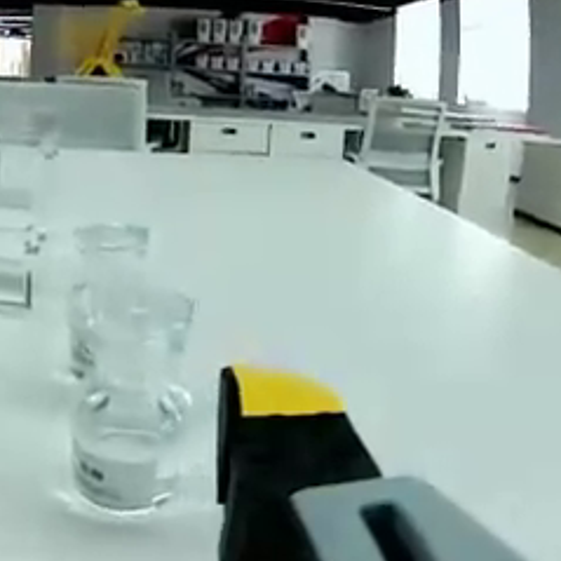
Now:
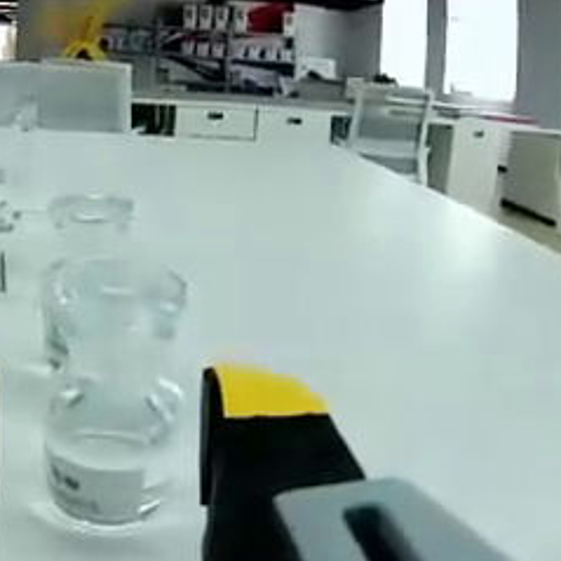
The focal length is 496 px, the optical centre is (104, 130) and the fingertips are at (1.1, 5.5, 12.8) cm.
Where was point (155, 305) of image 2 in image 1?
[167, 323]
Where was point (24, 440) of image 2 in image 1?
[52, 438]
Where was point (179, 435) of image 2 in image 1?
[188, 433]
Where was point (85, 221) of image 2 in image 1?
[108, 247]
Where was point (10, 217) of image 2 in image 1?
[36, 239]
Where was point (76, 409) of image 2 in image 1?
[101, 412]
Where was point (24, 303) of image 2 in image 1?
[51, 320]
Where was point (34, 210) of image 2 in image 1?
[58, 233]
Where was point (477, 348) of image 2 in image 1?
[473, 359]
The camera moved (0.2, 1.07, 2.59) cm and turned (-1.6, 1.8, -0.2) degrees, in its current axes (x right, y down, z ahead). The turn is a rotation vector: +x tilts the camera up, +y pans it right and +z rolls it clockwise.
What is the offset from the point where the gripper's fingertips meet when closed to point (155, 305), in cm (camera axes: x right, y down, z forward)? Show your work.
Same point in image 1: (167, 323)
Lens distortion: too large to triangulate
Depth ≈ 12.8 cm
Right of the camera ≈ 1.4 cm
Down from the camera ≈ 4.8 cm
From the fingertips = (right, down, depth) − fingertips = (1.4, 4.8, 12.8) − (1.1, 5.5, 12.8) = (0.3, -0.7, 0.0) cm
Would closing now pinch that exact spot? yes
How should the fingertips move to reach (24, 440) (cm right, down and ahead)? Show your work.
Same point in image 1: (52, 438)
Lens distortion: too large to triangulate
Depth ≈ 17.5 cm
Right of the camera ≈ -3.3 cm
Down from the camera ≈ 12.9 cm
From the fingertips = (right, down, depth) − fingertips = (-3.3, 12.9, 17.5) − (1.1, 5.5, 12.8) = (-4.4, 7.4, 4.7) cm
Would closing now pinch that exact spot? no
